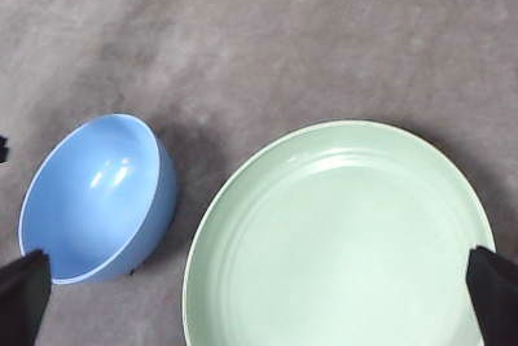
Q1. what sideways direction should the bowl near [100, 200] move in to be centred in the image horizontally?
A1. right

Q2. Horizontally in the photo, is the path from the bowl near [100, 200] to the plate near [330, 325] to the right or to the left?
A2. right

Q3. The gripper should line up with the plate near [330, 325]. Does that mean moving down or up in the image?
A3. down

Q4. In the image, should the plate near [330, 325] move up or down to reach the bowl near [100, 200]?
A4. up

